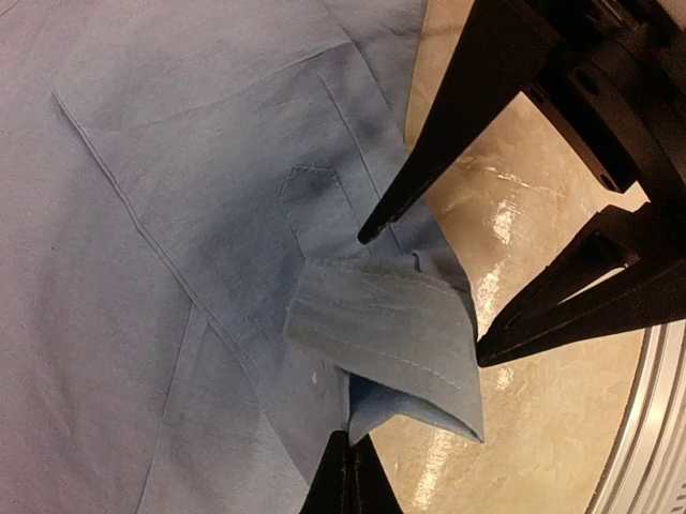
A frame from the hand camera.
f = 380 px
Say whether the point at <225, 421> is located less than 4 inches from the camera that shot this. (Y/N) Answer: N
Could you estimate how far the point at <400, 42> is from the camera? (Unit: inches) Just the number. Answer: 7.5
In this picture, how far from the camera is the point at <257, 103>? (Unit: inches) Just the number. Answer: 7.0
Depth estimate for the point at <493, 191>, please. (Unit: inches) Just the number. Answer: 7.5
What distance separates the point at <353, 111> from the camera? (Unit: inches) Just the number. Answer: 7.1
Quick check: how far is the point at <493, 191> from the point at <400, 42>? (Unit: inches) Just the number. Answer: 3.9
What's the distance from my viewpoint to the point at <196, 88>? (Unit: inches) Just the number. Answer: 6.9
